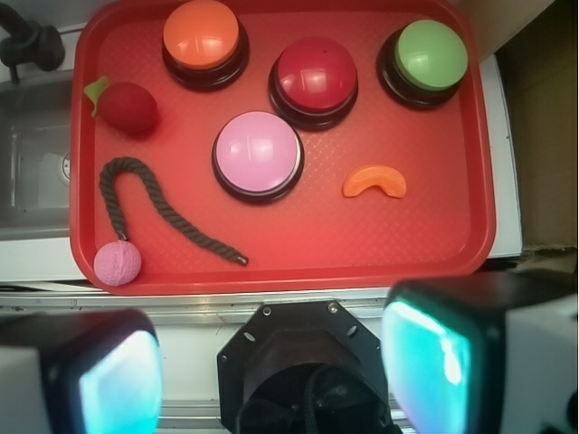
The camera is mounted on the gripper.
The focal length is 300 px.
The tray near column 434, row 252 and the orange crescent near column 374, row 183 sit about 9 centimeters from each other.
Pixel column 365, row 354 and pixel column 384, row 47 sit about 30 centimeters from each other.
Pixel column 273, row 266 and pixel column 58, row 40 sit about 33 centimeters from each other.
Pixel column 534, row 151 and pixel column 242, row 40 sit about 32 centimeters from each other.
